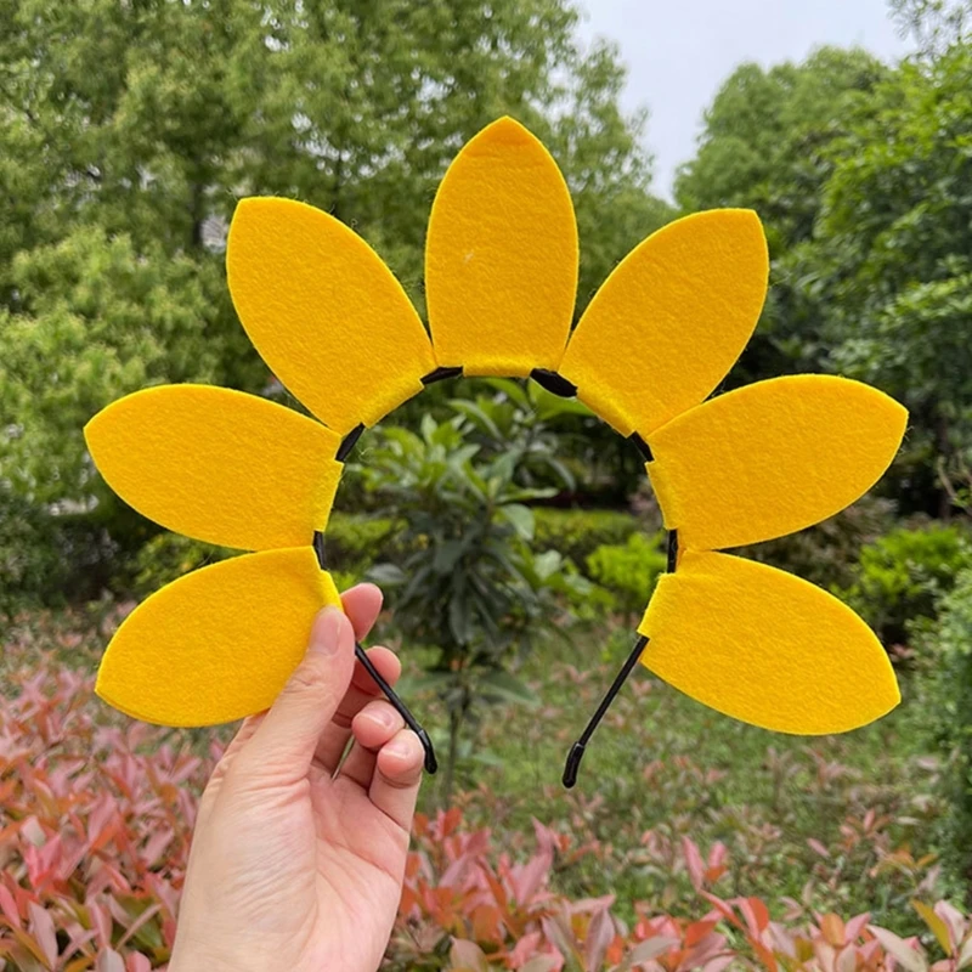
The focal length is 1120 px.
Find the distance between the yellow felt petal seen at (764, 646) and the camera.
Around 0.409 m.

Determine the physical width of the sunflower headband seen at (523, 337).
Around 0.293 m.

is the yellow felt petal seen at (764, 646) over 0.083 m wide
Reply YES or NO.
NO.

